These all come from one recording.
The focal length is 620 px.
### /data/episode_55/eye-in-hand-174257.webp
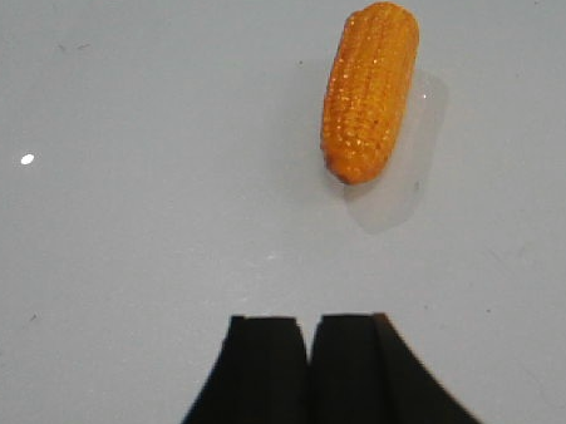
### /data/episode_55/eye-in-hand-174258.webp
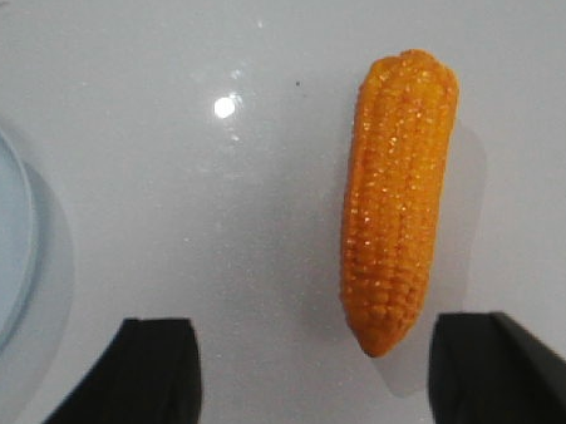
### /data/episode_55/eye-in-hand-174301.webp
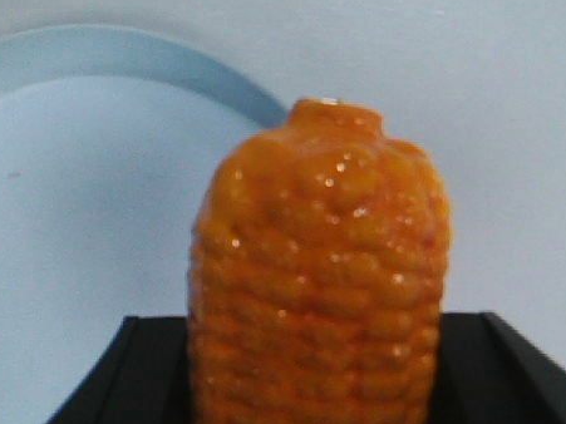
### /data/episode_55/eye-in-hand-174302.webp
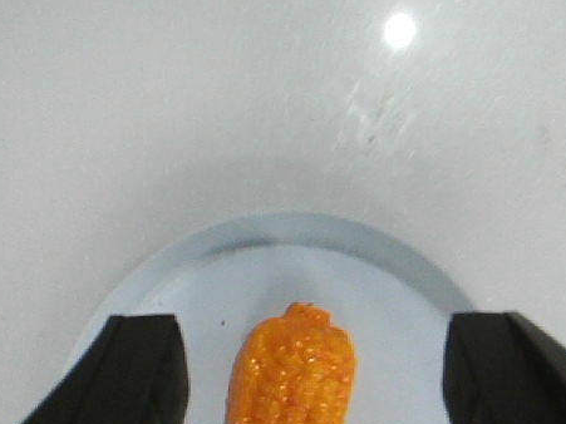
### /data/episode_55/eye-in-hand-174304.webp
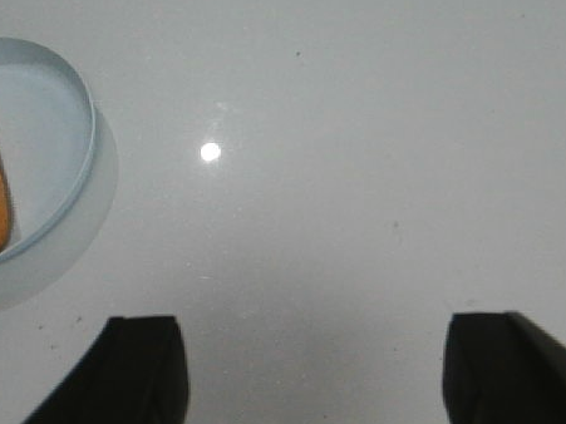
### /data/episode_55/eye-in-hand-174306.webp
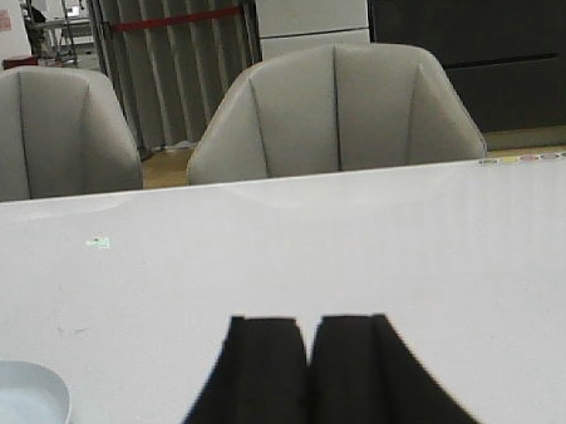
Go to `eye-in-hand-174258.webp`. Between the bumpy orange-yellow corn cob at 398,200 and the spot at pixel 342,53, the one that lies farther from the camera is the spot at pixel 342,53.
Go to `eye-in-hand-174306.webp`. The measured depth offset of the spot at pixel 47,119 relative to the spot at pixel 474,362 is 29.5 in.
